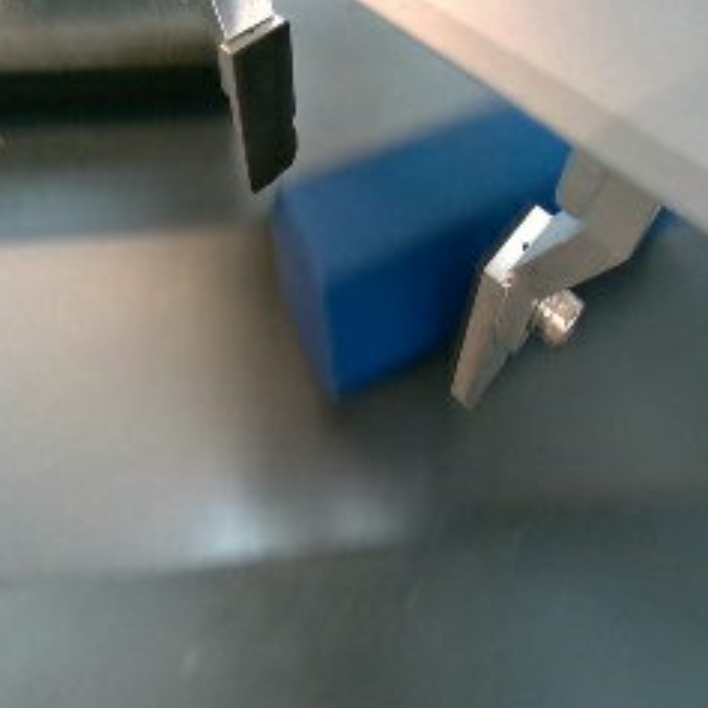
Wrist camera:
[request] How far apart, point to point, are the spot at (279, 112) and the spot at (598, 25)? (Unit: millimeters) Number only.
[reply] 110
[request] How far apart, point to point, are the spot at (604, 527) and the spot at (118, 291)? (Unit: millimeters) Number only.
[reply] 158
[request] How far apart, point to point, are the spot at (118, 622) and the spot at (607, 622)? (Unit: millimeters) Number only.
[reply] 105
